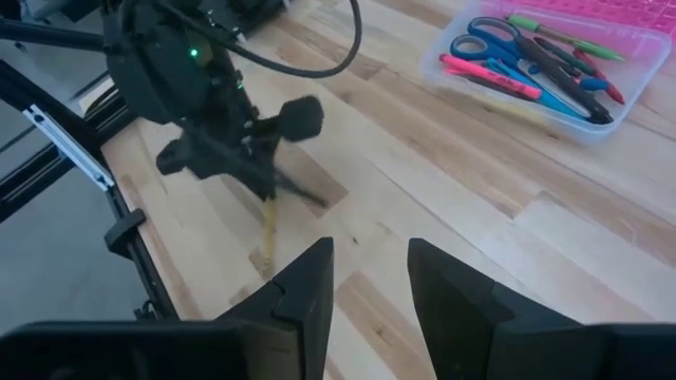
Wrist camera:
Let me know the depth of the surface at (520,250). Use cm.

31.2

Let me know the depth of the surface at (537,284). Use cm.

29.5

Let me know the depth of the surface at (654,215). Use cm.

29.4

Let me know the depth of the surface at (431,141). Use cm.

39.7

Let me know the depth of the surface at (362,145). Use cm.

42.2

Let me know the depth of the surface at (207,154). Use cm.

30.5

